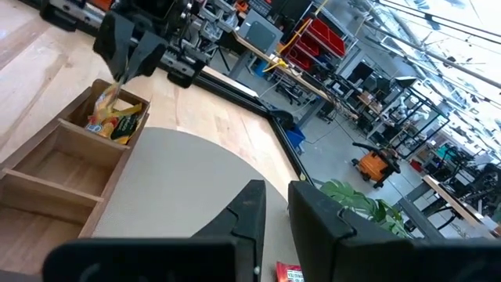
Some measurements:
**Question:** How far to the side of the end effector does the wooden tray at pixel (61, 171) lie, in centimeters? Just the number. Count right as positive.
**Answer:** -20.8

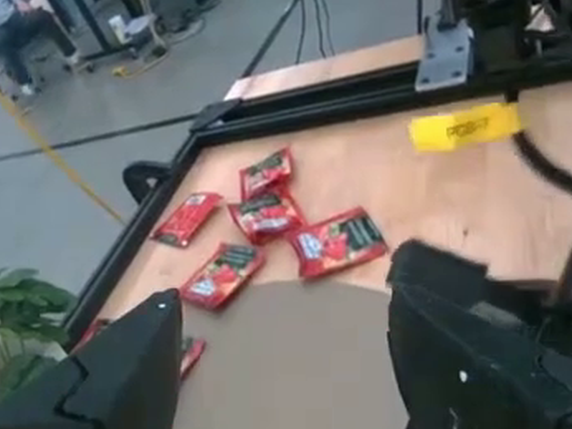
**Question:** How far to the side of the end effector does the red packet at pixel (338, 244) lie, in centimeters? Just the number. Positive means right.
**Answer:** 7.8

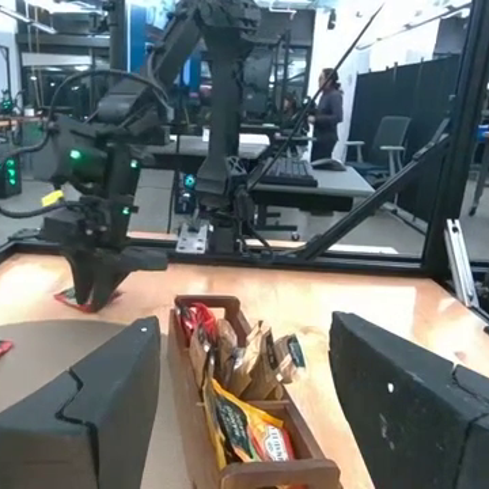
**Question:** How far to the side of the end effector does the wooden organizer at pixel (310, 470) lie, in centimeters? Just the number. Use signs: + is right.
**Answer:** 5.1

